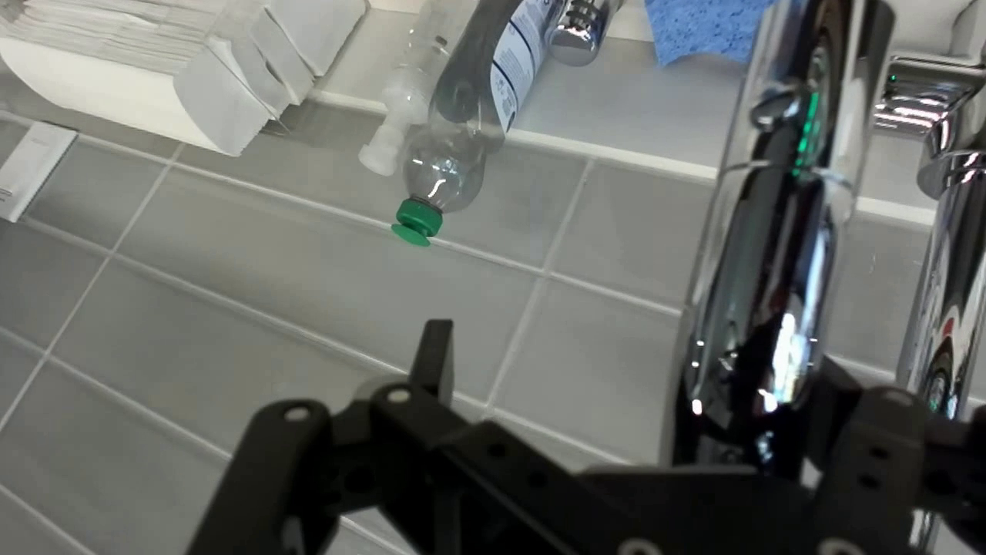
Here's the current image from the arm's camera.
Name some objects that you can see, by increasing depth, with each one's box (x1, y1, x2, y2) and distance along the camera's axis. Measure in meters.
translucent plastic bottle: [393, 0, 561, 246]; 0.377 m
translucent plastic bottle: [359, 0, 477, 176]; 0.412 m
white paper towel stack: [0, 0, 365, 156]; 0.428 m
white wall switch: [0, 123, 78, 222]; 0.611 m

